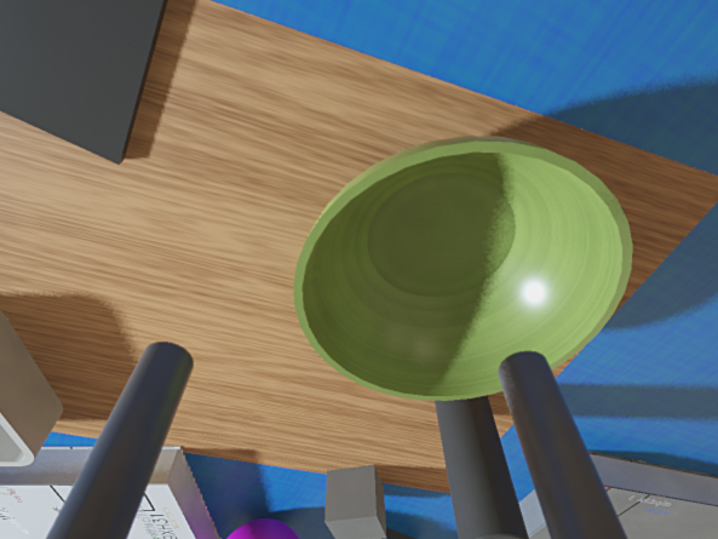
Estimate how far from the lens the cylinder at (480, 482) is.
19.9 cm
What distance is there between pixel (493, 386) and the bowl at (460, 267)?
5.1 cm
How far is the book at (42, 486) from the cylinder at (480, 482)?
25.0 cm
